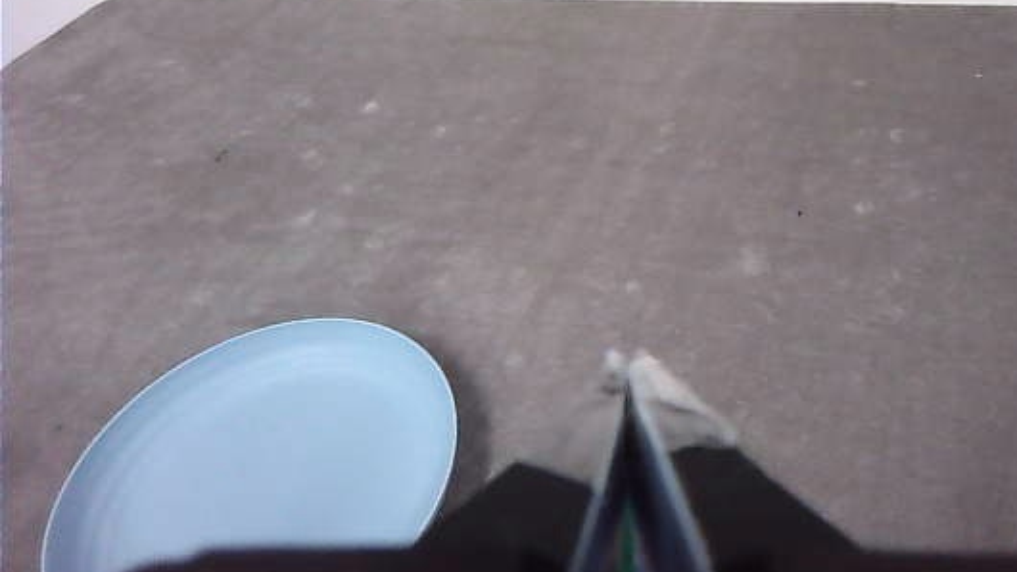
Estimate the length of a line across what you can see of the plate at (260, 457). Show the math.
True size ≈ 20.4 cm
Edge pixels: (50, 514), (453, 403)
Apparent size = sqrt((453 - 50)^2 + (514 - 403)^2) = 418 px
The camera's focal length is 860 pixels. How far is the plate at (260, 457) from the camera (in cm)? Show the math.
Distance from the camera = focal length * true size / apparent size = 860 * 20.4 / 418 = 42.0 cm
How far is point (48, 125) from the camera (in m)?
0.770
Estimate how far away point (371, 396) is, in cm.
48.0
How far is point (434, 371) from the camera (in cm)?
46.2
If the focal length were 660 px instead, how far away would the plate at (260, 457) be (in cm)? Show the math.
Distance from the camera = focal length * true size / apparent size = 660 * 20.4 / 418 = 32.2 cm
